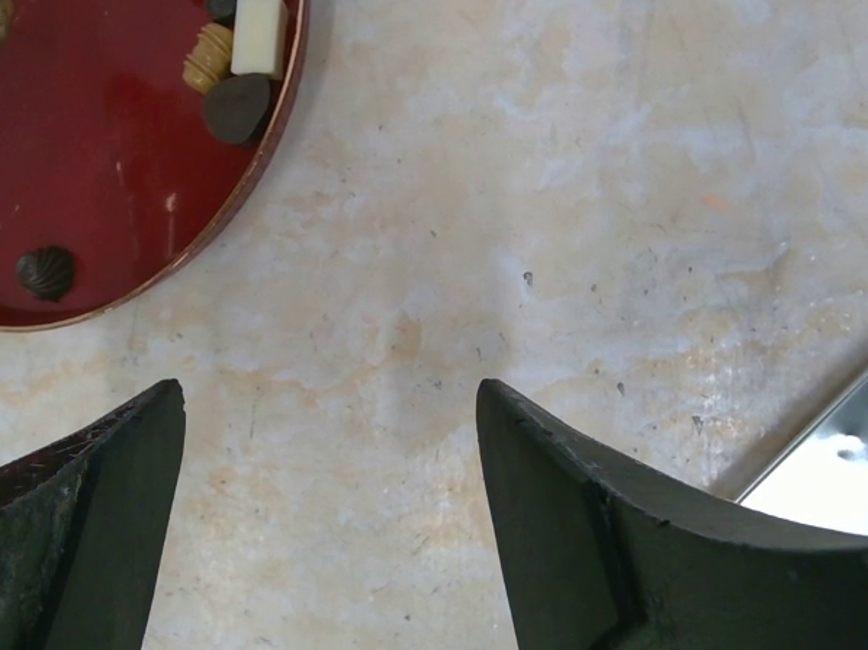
The side-to-side move that centers the gripper on the red plate at (76, 163) is 13.7 cm to the left.
In the pointing direction, the distance still to close between the jaws and the red plate at (76, 163) is 18.8 cm.
Measured at the fingertips, my distance to the chocolate at (45, 266) is 22.4 cm.
